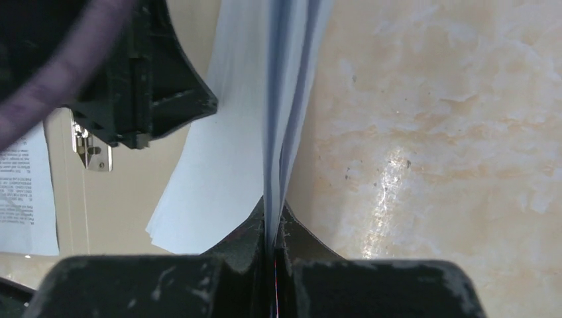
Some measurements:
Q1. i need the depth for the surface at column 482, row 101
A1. 22.4 cm

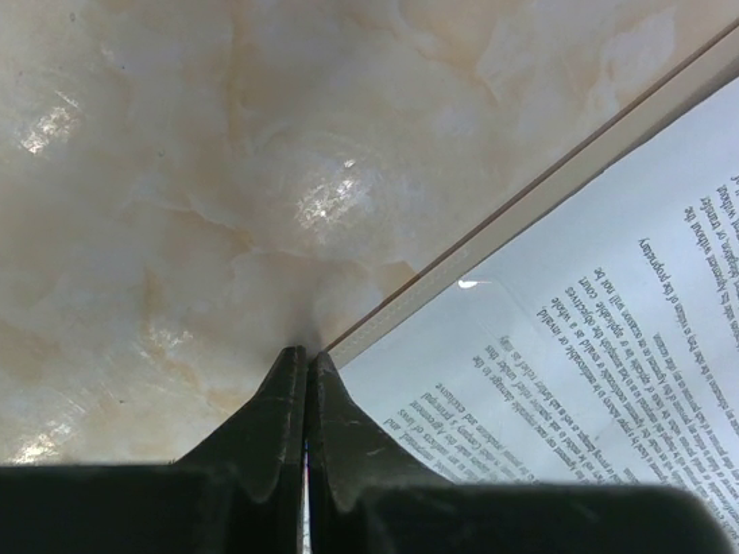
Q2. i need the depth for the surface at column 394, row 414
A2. 17.0 cm

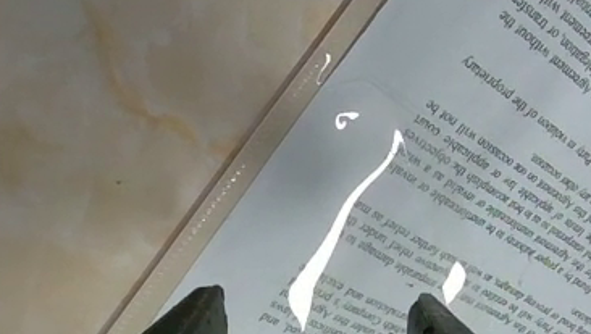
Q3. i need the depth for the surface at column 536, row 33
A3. 16.3 cm

